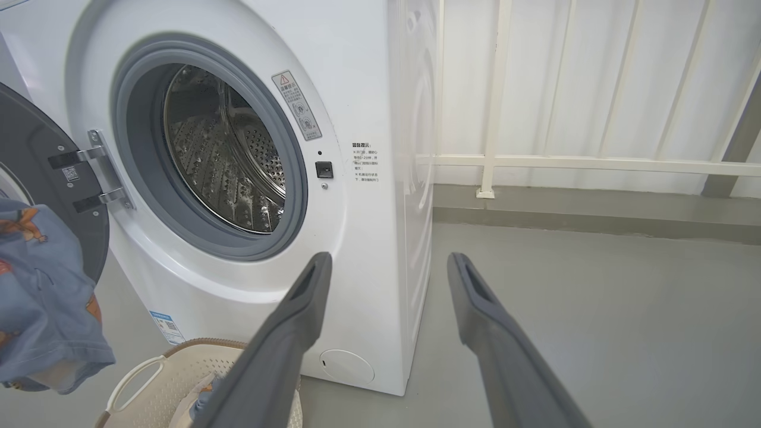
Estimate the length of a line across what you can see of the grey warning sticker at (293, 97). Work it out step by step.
Actual span ~ 8.0 cm
Edge pixels: (280, 73), (315, 137)
Span in pixels = sqrt((315 - 280)**2 + (137 - 73)**2) = 73 px
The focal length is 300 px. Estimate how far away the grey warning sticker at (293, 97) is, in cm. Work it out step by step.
Distance = focal length * actual span / span in pixels = 300 * 8.0 / 73 = 32.9 cm
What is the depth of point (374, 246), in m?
0.386
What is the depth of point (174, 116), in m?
0.527
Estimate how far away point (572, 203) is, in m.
1.123
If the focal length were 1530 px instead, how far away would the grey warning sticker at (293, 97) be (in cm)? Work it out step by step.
Distance = focal length * actual span / span in pixels = 1530 * 8.0 / 73 = 167.7 cm
